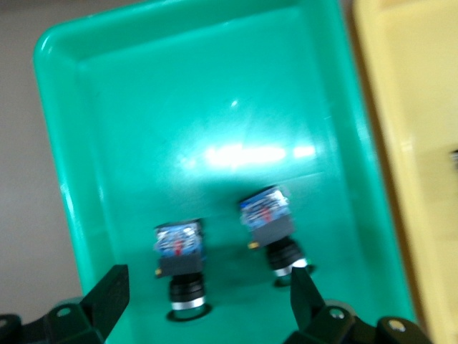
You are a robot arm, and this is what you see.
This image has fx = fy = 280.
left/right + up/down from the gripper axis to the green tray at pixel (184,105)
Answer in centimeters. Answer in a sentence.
To line the gripper up with the green tray at pixel (184,105) in its own frame, it should move 2.9 cm left and 10.9 cm up.
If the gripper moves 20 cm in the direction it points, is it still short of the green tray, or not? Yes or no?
No
